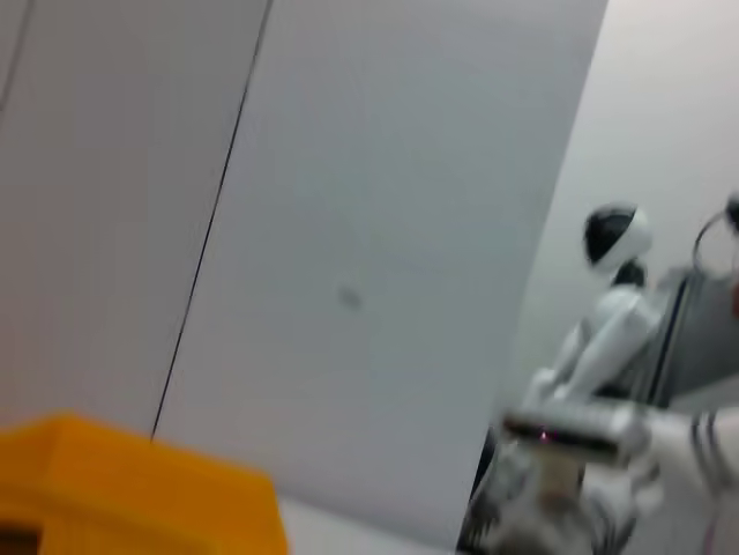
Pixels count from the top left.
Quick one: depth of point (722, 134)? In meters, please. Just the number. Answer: 2.434
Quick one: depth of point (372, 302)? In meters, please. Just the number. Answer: 0.874
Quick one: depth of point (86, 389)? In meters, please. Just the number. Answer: 0.901
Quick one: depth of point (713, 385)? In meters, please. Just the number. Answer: 1.892
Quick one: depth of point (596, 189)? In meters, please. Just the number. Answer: 2.470
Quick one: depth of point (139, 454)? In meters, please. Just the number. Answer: 0.567
